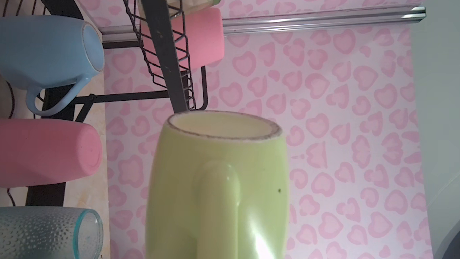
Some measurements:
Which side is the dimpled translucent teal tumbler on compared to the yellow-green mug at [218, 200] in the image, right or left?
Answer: left
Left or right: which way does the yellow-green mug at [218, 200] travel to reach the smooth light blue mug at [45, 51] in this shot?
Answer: left
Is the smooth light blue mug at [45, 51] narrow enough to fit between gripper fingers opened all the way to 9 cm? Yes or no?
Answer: no
